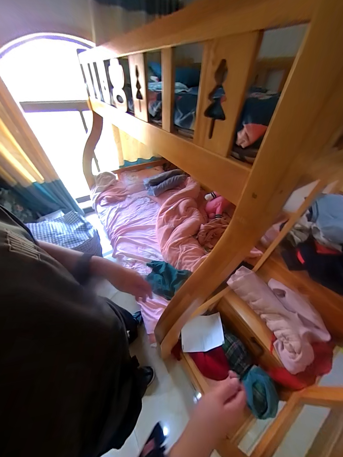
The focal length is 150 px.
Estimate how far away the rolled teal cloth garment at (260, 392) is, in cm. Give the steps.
Endpoints: (255, 365), (268, 419)
Actual size ≈ 28.1 cm
Apparent size = √((268 − 255)² + (419 − 365)²) = 56 px
Depth = focal length × actual size / apparent size = 150 × 28.1 / 56 = 75.3 cm
